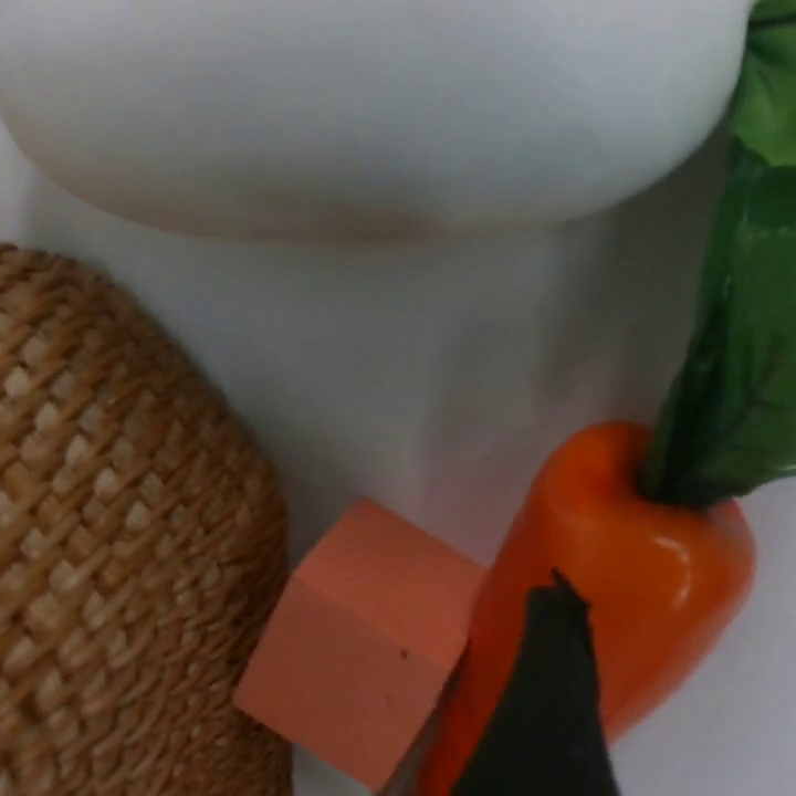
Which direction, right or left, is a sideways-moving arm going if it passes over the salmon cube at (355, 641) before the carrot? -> Right
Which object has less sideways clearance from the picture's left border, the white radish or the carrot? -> The white radish
